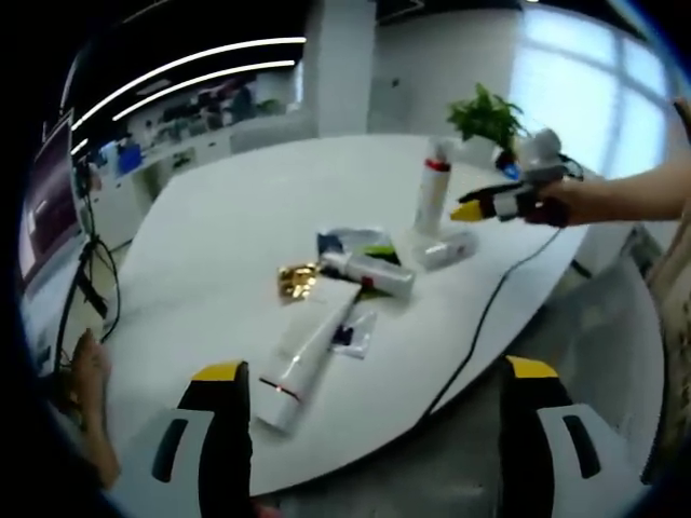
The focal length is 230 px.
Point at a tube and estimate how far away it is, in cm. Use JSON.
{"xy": [288, 372], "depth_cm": 17.9}
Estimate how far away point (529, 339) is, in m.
0.240
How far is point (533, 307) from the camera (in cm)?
27.8
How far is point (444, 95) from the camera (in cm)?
203.3
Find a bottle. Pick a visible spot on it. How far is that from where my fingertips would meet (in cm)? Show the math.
Where the fingertips would meet: pixel (362, 353), depth ≈ 12.4 cm
Bottle: pixel (392, 280), depth ≈ 26.9 cm
Forward = object depth - fingertip depth = 26.9 - 12.4 = 14.5 cm
Right of the fingertips ≈ 3.2 cm
Down from the fingertips ≈ -3.3 cm
Total distance = sqrt(forward^2 + right^2 + down^2) = sqrt(14.5^2 + 3.2^2 + (-3.3)^2) = 15.2 cm
